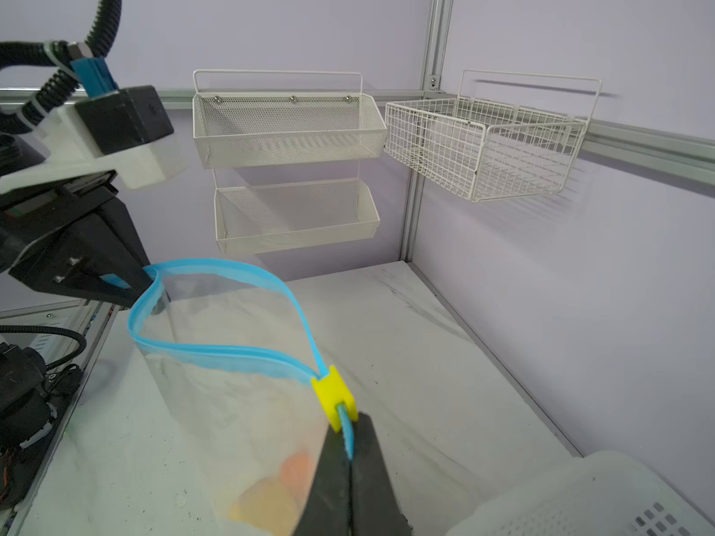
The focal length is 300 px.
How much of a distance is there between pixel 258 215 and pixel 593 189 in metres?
0.593

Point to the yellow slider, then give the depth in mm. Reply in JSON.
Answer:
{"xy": [335, 394], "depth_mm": 90}

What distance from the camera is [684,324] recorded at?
1.118 feet

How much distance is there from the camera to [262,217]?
2.199 ft

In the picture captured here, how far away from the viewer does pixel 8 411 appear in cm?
37.3

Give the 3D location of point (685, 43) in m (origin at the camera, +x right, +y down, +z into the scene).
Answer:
(0.323, -0.208, 0.303)

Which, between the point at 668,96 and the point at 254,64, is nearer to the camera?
the point at 668,96

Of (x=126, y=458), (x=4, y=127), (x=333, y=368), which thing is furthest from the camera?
(x=126, y=458)

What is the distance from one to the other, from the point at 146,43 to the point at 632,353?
83.6 cm

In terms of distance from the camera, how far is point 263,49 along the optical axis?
540 millimetres

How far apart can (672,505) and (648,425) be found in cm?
9.1

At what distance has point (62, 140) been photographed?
0.156 meters

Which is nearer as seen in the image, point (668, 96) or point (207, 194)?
point (668, 96)

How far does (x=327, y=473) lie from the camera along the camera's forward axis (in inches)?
2.76

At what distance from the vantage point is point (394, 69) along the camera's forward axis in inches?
25.00

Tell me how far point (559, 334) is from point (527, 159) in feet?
0.851

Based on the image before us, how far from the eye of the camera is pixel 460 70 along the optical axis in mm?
600

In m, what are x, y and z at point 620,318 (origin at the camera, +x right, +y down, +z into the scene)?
(0.335, 0.059, 0.399)
